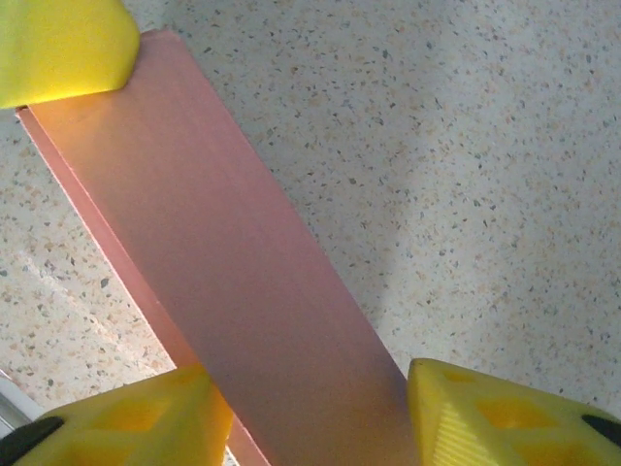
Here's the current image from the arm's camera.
depth reading for the point at 543,62: 22.0 centimeters
depth to the point at 308,432: 8.8 centimeters
measured distance the point at 341,296 to the point at 308,432: 3.3 centimeters
